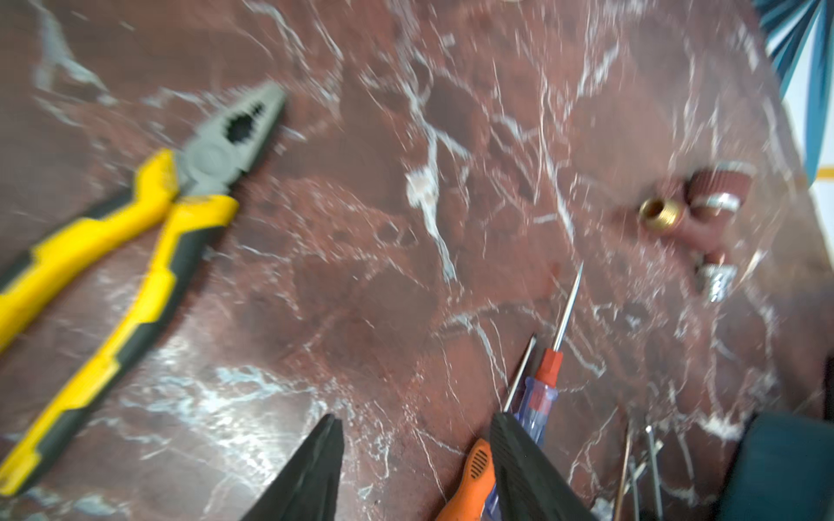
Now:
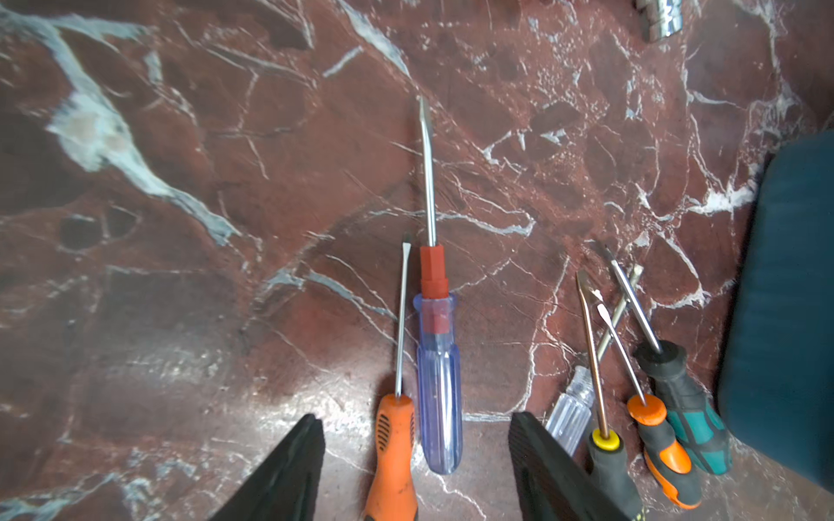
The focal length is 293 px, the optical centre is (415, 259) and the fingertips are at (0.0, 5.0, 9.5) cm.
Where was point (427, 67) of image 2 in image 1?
[582, 244]
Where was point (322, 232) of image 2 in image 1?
[494, 304]
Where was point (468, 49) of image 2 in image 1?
[605, 246]
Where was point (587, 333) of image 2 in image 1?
[621, 470]
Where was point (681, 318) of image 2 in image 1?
[673, 507]
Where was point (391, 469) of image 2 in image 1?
[474, 497]
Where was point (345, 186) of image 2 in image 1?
[517, 284]
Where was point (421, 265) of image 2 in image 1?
[543, 358]
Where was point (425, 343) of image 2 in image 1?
[524, 414]
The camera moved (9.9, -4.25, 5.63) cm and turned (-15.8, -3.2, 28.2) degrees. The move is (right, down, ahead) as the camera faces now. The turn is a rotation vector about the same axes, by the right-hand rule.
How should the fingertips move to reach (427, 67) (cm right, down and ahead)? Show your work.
In image 1: (582, 244)
Lens distortion: small
Without the rotation = (582, 244) rotated by (15.8, 3.2, -28.2) degrees = (569, 66)
Parallax in x = 569 - 427 = 142 px
Pixels from centre = 569 - 415 = 154 px
Depth = (focal length * move right - pixels from centre * move ahead) / parallax = (293 * 9.9 - 154 * 5.63) / 142 = (2900.7 - 867.02) / 142 = 2033.68 / 142 = 14.3 cm
Right of the camera: about 0.6 cm
Down from the camera: about -8.8 cm
From the fingertips = (right, down, depth) - fingertips = (0.6, -8.8, 14.3) - (0.0, 5.0, 9.5) = (0.6, -13.8, 4.8) cm
Between the fingers? no
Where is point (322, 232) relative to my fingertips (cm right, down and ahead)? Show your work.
In image 1: (494, 304)
Lens distortion: small
Without the rotation = (494, 304) rotated by (15.8, 3.2, -28.2) degrees = (505, 178)
Parallax in x = 505 - 322 = 183 px
Pixels from centre = 505 - 415 = 90 px
Depth = (focal length * move right - pixels from centre * move ahead) / parallax = (293 * 9.9 - 90 * 5.63) / 183 = (2900.7 - 506.7) / 183 = 2394 / 183 = 13.1 cm
Right of the camera = (x - centre x) * depth / focal length = (322 - 415) * 13.1 / 293 = -4.2 cm
Down from the camera = (y - centre y) * depth / focal length = (232 - 259) * 13.1 / 293 = -1.2 cm
From the fingertips = (right, down, depth) - fingertips = (-4.2, -1.2, 13.1) - (0.0, 5.0, 9.5) = (-4.2, -6.2, 3.6) cm
Between the fingers? no
